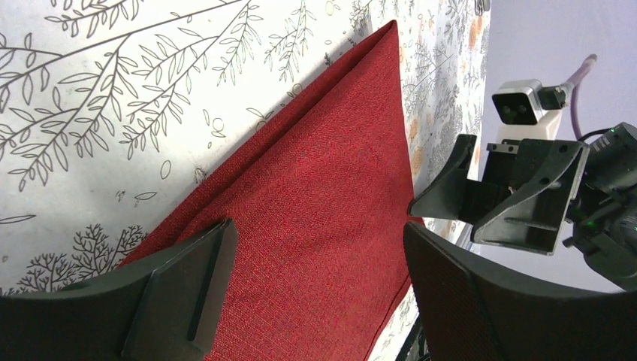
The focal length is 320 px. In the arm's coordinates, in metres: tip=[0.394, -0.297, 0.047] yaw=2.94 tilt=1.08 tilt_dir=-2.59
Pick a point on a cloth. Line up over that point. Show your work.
Cloth: at (312, 189)
Where the gripper would land: (265, 211)
Gap right in the picture ≈ 0.039 m
Gap up in the picture ≈ 0.004 m
Picture right, in the arm's axes = (cos(yaw), sin(yaw)) = (cos(2.94), sin(2.94)) = (-0.980, 0.200)
Picture up, in the arm's axes = (-sin(yaw), cos(yaw)) = (-0.200, -0.980)
Move = gap right × picture right + gap up × picture up = 0.039 × (-0.980, 0.200) + 0.004 × (-0.200, -0.980) = (-0.039, 0.004) m
Target = tip + move = (0.394, -0.297) + (-0.039, 0.004) = (0.355, -0.293) m
Length of the move = √((-0.039)² + 0.004²) = 0.039 m
Lined up before moving (within 0.02 m)? 0.039 ≥ 0.02, so no
